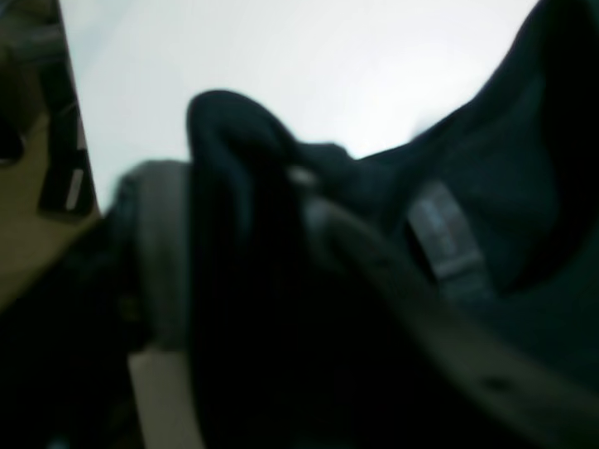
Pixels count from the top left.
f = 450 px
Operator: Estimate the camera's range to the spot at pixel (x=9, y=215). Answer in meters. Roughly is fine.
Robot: It's roughly 0.95 m from the lens.
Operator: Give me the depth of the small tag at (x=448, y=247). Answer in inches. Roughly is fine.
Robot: Looks like 7 in.
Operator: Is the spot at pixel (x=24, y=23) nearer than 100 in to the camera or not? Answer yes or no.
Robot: yes
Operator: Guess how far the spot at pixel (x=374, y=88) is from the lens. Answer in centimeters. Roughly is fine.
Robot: 23 cm or so.
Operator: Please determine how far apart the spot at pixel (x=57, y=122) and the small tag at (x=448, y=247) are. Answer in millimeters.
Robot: Close to 1073 mm.
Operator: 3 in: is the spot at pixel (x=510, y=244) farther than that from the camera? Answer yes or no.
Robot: yes
